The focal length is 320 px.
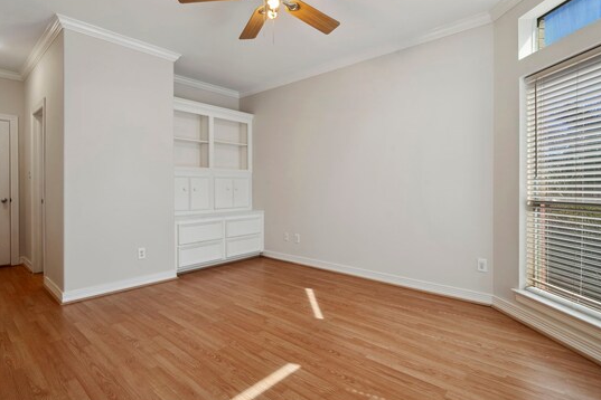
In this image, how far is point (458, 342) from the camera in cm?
236

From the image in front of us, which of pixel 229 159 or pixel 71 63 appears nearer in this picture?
pixel 71 63

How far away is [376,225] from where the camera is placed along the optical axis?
376 centimetres

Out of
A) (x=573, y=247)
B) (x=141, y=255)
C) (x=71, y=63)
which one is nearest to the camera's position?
(x=573, y=247)

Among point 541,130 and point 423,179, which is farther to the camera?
point 423,179

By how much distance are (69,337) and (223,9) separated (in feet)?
9.65

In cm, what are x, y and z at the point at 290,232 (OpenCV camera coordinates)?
(-16, 47, 464)

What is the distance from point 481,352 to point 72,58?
13.7 feet

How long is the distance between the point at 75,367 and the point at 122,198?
1.76 meters

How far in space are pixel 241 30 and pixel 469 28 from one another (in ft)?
7.28

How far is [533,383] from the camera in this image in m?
1.90

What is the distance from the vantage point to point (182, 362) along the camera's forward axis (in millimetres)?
2014

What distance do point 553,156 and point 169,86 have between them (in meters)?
3.79

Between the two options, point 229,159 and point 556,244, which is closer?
point 556,244

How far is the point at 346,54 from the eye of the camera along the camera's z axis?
3.77 m

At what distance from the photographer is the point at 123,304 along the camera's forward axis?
2932mm

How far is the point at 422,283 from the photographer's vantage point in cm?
344

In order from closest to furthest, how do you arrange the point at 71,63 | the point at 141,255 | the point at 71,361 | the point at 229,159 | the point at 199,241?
the point at 71,361 < the point at 71,63 < the point at 141,255 < the point at 199,241 < the point at 229,159

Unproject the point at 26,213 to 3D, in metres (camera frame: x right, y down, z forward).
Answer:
(-3.87, 0.19, 4.24)

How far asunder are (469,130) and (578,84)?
0.89 meters

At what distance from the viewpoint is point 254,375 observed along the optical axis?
6.23ft

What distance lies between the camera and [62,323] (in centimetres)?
250

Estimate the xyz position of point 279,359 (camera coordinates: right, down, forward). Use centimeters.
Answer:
(-14, 103, 209)
